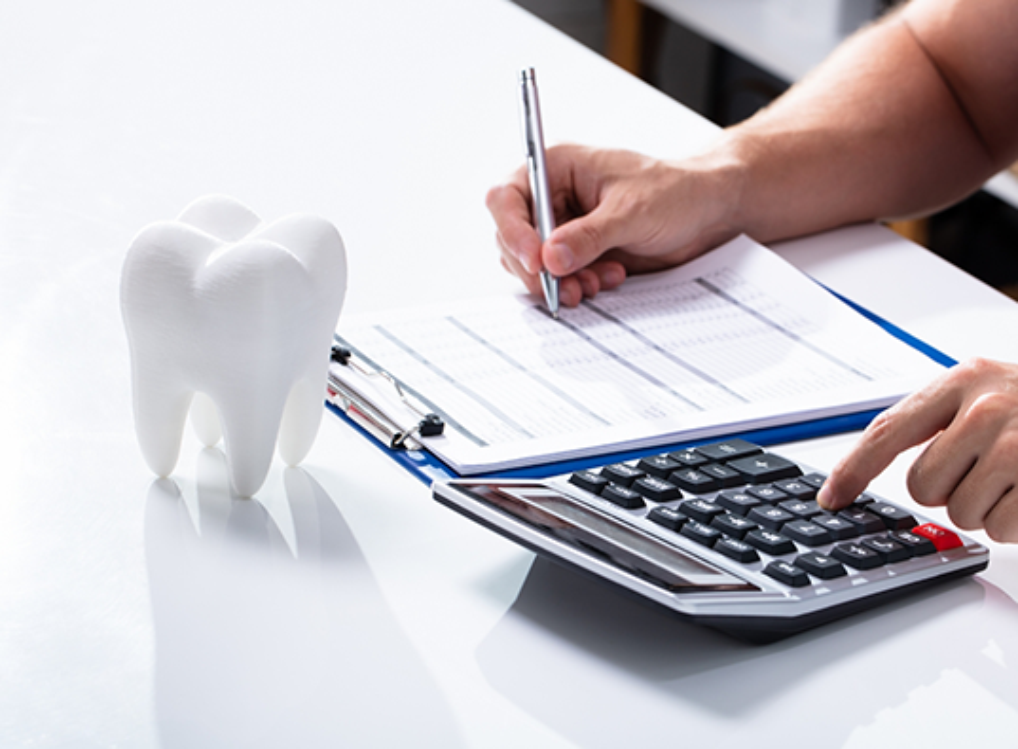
how big is the calculator lengthwise
A rough figure will do. Reply in plain English.
I'd put the calculator at 21 centimeters.
The paper form and the calculator: which one is nearer to the camera? Reply in plain English.
Looks like the calculator.
how far away is the clipboard from the camera in this shot
A rough figure will do. Reply in plain English.
The camera is 83 centimeters from the clipboard.
Let me know whether the molar tooth sculpture exceeds 20 centimeters in width. Yes or no?
No
Determine the length of the clipboard. A rough figure will do. Reply in plain English.
I'd put the clipboard at 27 centimeters.
Whats the length of the paper form
A rough figure will do. Reply in plain English.
I'd put the paper form at 28 centimeters.
